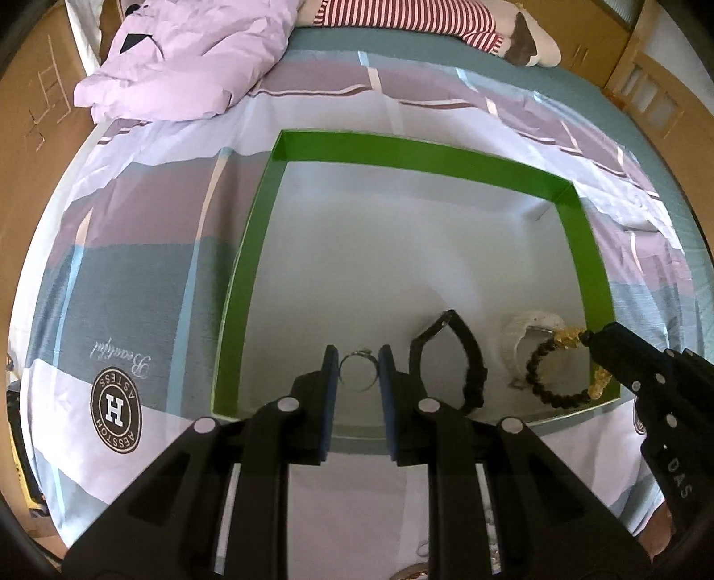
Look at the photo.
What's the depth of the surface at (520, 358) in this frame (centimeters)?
roughly 18.4 centimeters

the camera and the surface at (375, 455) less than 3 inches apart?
nope

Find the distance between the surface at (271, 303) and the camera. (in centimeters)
roughly 20.4 centimeters

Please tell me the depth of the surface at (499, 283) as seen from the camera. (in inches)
roughly 8.8 inches

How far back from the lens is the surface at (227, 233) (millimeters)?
roughly 222 millimeters

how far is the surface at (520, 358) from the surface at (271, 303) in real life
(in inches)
roughly 7.9 inches

